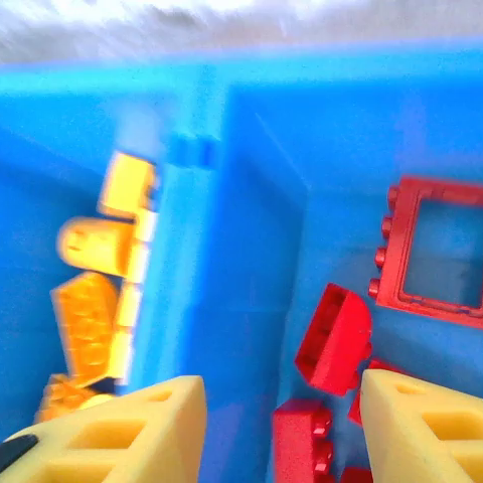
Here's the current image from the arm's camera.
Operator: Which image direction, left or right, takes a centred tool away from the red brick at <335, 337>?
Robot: Left
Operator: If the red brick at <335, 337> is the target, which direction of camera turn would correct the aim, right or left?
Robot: Right
